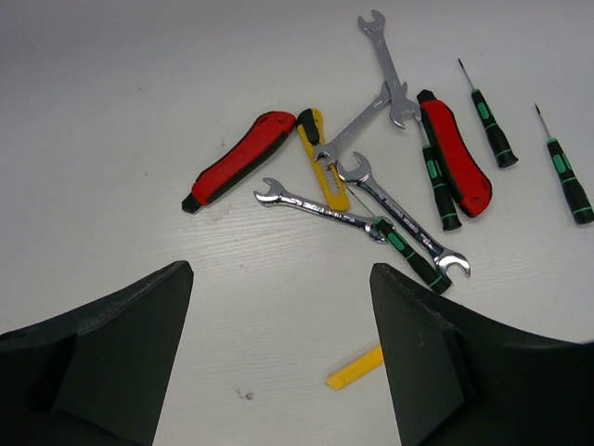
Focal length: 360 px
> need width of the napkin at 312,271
not found
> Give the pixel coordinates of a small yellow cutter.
356,370
